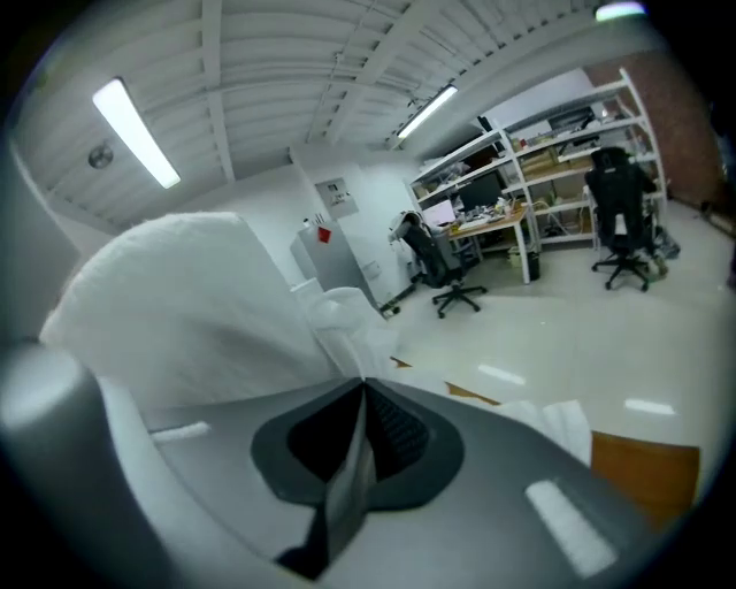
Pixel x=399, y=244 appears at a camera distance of 271.1 centimeters.
